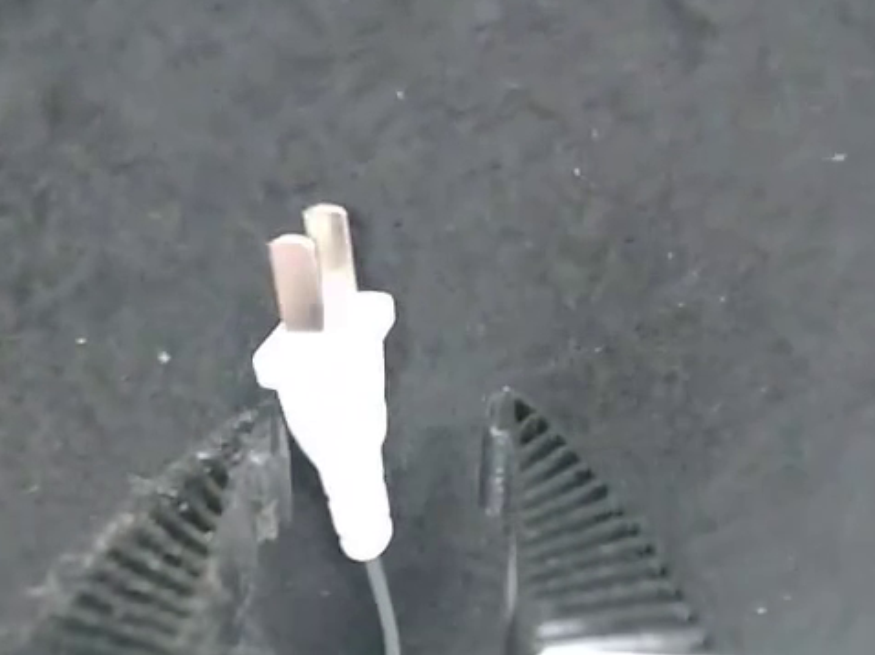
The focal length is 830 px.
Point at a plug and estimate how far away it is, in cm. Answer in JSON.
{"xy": [321, 359], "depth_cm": 11.5}
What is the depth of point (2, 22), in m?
0.107
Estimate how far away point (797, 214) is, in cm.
13.9
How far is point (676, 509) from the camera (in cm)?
14.9
